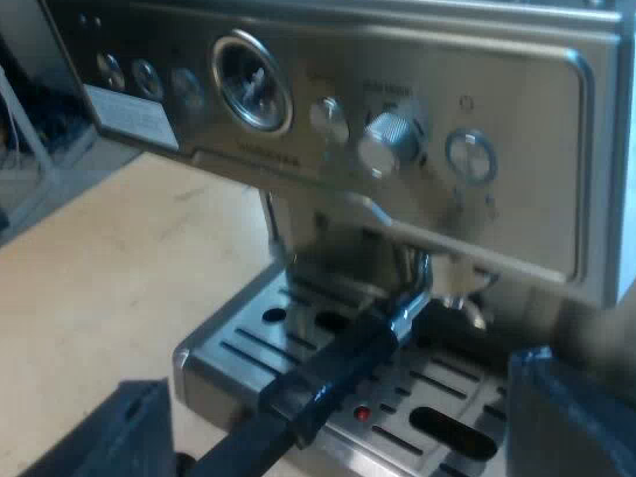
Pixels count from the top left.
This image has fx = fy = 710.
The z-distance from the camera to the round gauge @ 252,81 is 0.29 metres.
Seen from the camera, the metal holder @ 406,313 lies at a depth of 0.36 metres.
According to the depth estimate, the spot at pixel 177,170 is 0.85 metres from the camera.
